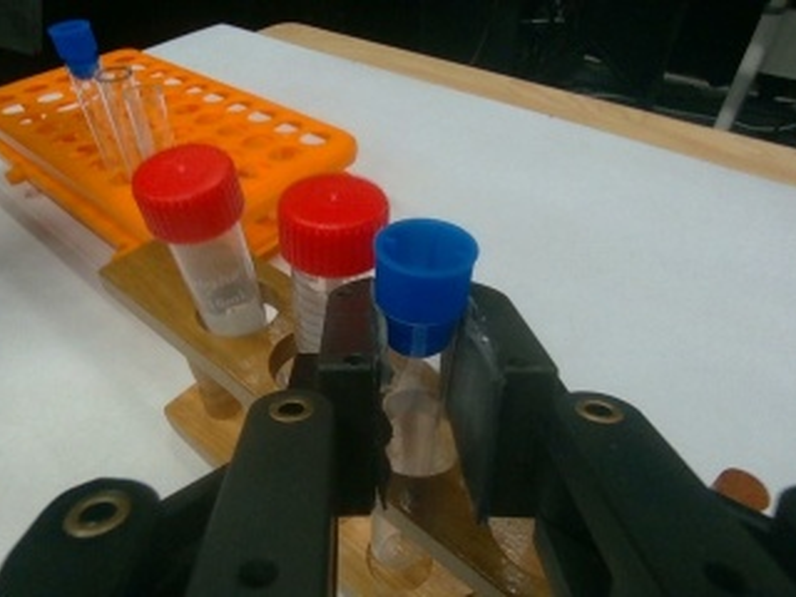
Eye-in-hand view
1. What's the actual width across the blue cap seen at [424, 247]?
0.5in
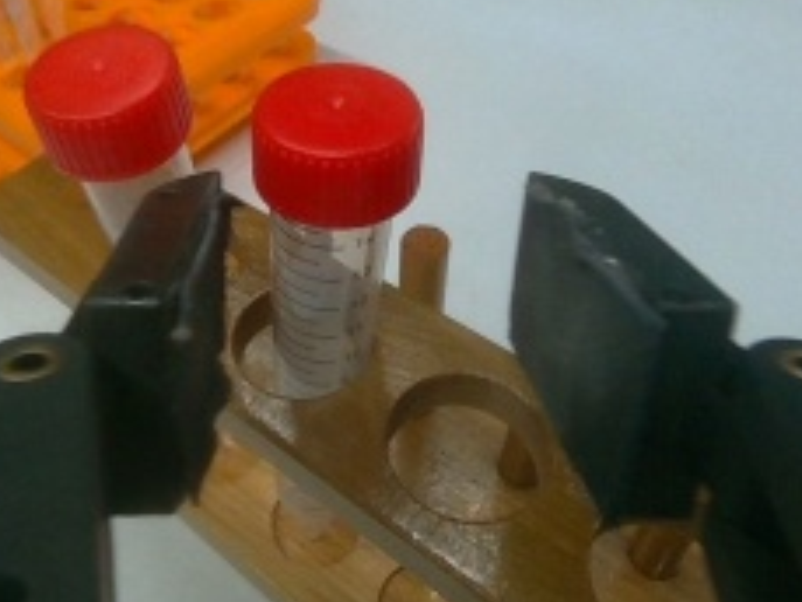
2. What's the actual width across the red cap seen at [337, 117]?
0.8in
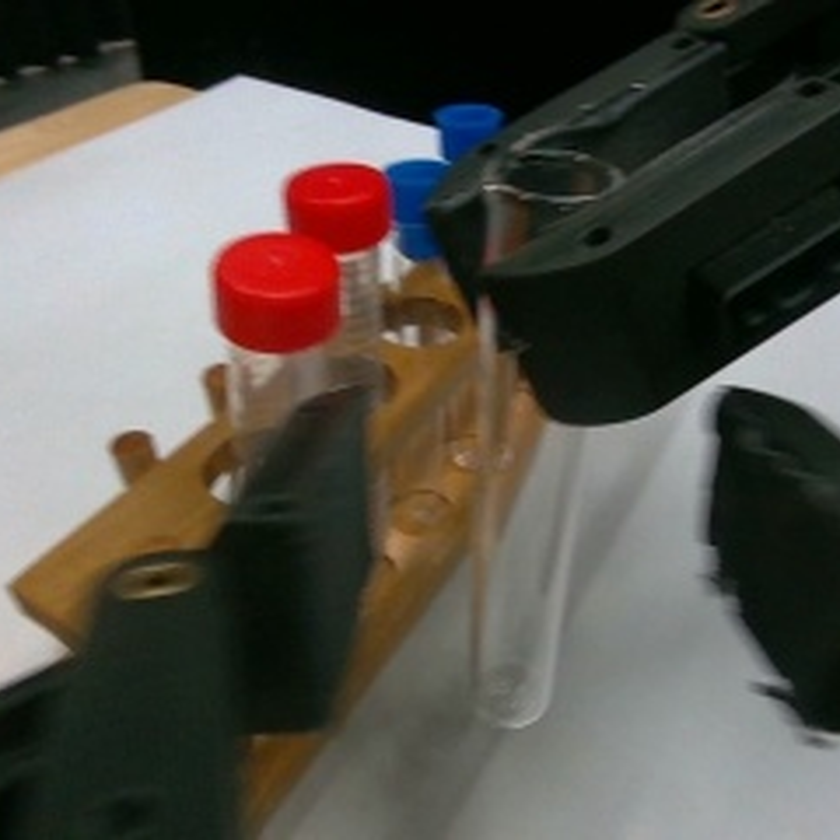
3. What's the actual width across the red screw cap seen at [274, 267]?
0.7in
